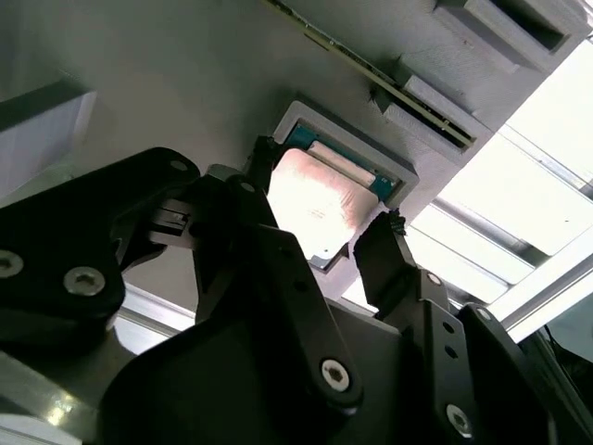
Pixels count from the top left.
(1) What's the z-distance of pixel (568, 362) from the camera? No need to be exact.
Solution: ~139 centimeters.
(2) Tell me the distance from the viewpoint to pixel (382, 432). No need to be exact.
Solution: ~6 centimeters.
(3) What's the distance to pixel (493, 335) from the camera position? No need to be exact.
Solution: ~10 centimeters.
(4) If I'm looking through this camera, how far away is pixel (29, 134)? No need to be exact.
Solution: ~12 centimeters.
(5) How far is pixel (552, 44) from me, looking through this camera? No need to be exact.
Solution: ~10 centimeters.
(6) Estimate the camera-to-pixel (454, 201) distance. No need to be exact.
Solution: ~17 centimeters.
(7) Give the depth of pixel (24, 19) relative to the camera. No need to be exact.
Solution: ~13 centimeters.
